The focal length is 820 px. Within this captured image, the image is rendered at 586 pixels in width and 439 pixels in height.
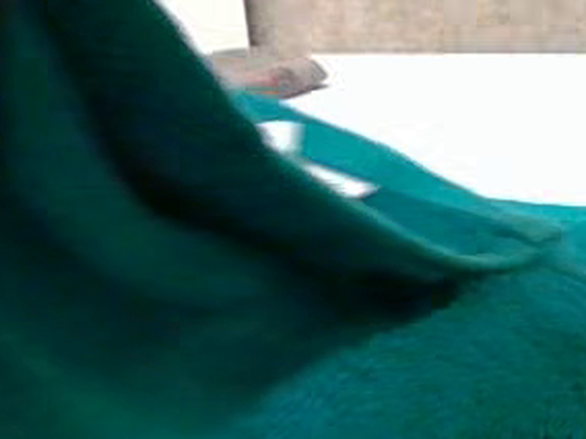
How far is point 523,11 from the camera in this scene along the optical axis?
65.7cm

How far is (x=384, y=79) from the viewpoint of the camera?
598mm

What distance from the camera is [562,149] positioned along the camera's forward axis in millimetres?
354

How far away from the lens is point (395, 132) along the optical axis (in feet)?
1.36

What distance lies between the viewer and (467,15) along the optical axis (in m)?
0.69

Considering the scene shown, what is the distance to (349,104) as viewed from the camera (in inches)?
20.06
